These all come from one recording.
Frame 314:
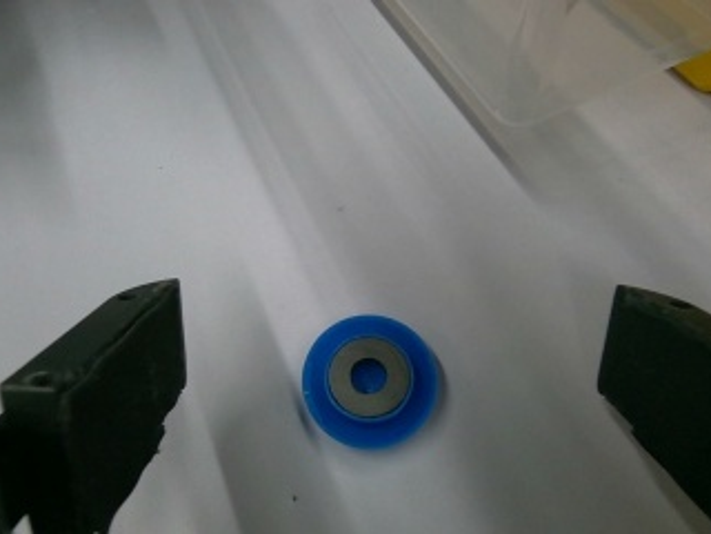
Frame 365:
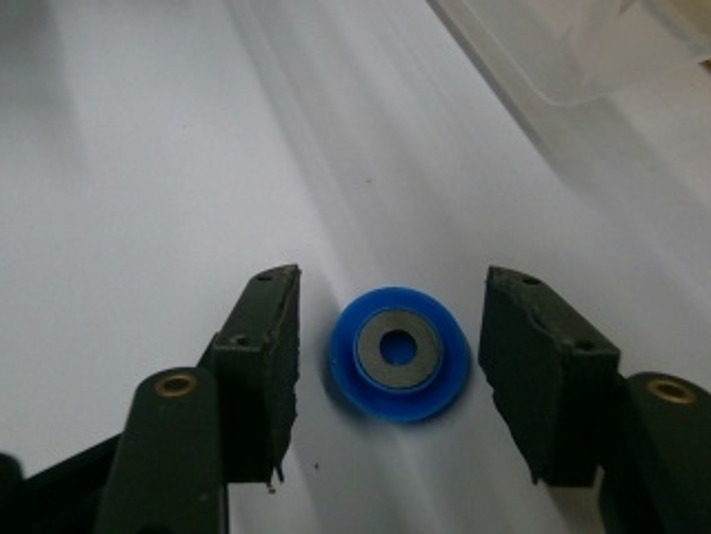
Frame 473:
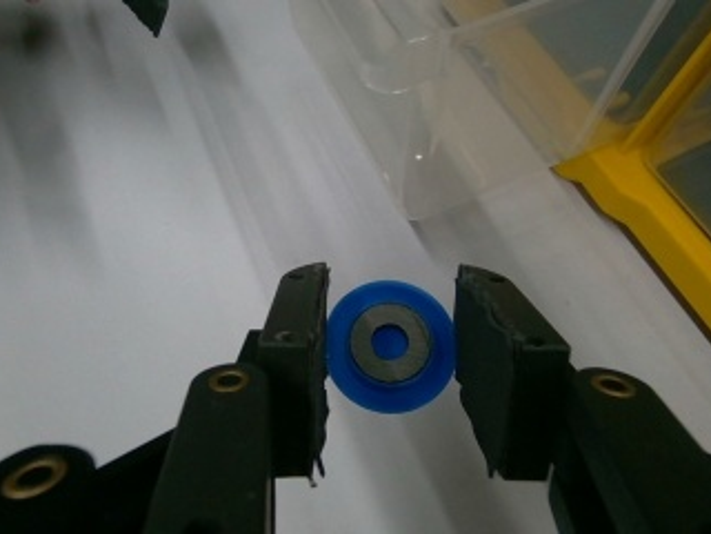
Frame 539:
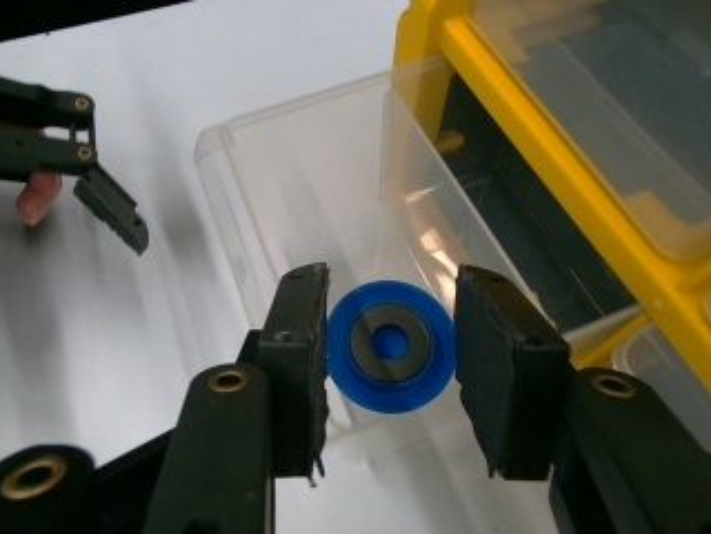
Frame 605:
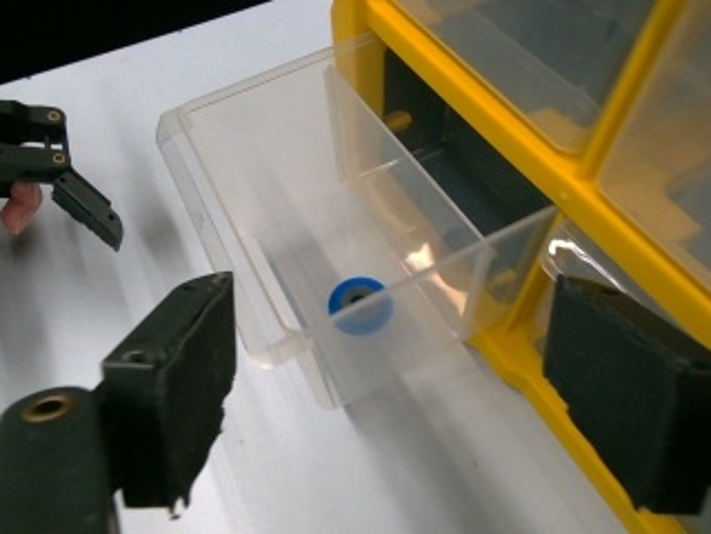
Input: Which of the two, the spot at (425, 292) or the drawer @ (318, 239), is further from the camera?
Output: the drawer @ (318, 239)
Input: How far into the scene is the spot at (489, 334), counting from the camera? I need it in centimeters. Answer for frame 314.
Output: 11.4 cm
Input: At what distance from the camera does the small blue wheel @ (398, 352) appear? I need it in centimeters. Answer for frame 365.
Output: 10.4 cm
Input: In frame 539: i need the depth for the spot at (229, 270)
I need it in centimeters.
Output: 26.1 cm
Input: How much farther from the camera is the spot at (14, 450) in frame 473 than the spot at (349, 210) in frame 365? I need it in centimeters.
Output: 3.5 cm
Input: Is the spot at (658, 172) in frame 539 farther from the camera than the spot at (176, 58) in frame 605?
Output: no
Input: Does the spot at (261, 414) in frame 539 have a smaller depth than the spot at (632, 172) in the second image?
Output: yes
